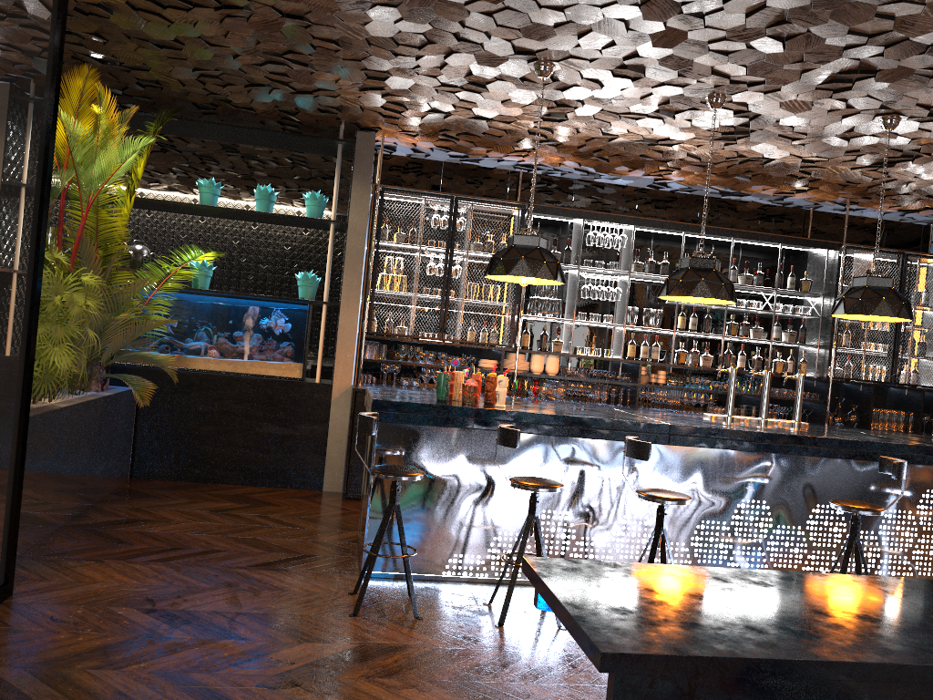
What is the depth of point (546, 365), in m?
8.435
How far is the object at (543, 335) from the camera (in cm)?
860.9
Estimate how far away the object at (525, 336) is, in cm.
861.0
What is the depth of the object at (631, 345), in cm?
879.4
